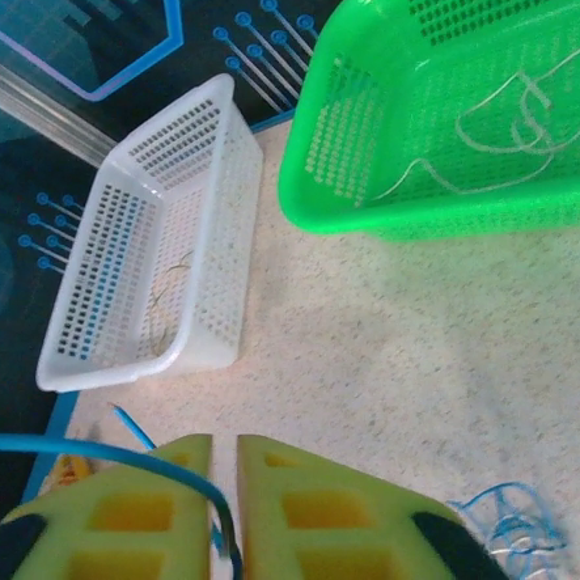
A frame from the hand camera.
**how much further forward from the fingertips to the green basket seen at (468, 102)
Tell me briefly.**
About 38.7 cm.

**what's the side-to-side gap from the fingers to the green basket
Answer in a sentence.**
It's 21.1 cm to the right.

